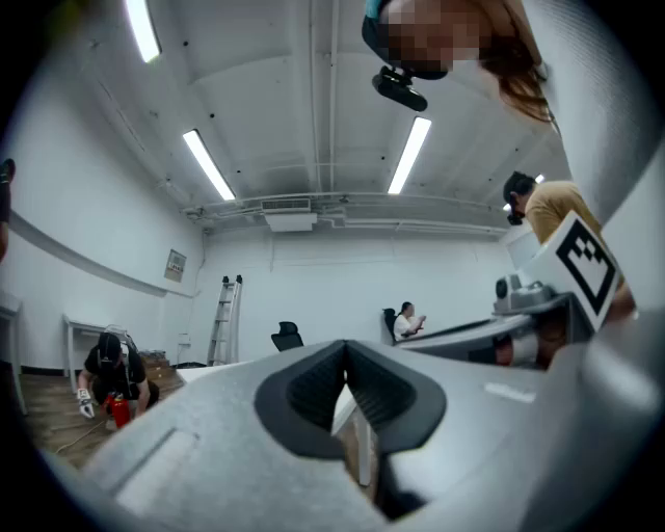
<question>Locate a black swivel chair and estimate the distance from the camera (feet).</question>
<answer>column 287, row 336, 5.4 ft</answer>
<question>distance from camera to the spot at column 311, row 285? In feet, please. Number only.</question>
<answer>8.8</answer>
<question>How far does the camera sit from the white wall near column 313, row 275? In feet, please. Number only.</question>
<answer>9.0</answer>
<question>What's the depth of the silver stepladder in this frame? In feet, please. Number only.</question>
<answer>7.5</answer>
